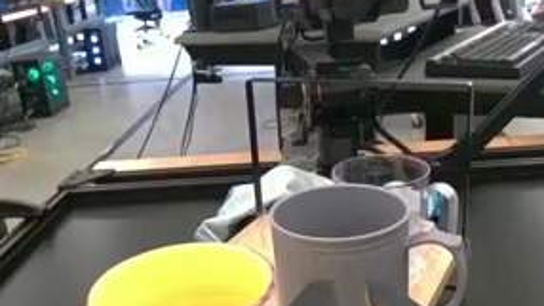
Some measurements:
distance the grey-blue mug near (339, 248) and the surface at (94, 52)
5.45m
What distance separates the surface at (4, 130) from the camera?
4.56m
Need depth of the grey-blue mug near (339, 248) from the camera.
0.34m
